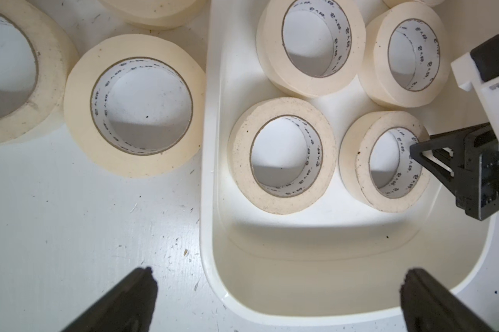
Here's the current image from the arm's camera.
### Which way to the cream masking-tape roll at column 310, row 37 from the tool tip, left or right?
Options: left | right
right

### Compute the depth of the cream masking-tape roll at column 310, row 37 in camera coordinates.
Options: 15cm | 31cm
31cm

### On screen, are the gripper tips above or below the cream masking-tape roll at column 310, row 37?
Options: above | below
below

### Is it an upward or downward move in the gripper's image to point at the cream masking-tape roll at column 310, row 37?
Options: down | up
up

